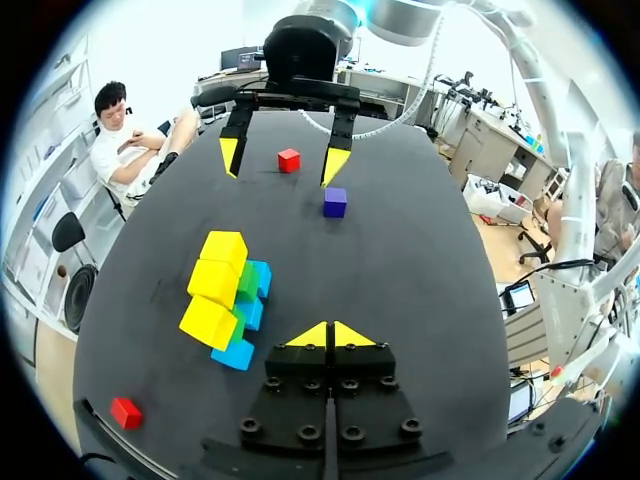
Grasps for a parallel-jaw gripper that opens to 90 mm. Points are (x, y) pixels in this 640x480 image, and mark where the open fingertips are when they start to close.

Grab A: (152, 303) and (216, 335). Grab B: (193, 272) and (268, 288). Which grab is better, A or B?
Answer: B

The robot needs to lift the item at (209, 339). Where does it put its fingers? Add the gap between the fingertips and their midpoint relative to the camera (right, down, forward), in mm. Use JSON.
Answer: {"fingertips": [[187, 290], [265, 319]], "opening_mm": 85, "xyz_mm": [-94, 52, 161]}

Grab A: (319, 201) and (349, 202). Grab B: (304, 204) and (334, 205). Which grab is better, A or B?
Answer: A

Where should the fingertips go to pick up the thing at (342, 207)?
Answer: [[316, 205], [351, 208]]

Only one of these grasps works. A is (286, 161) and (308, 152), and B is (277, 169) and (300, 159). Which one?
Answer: B

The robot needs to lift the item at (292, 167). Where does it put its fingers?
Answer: [[274, 159], [298, 172]]

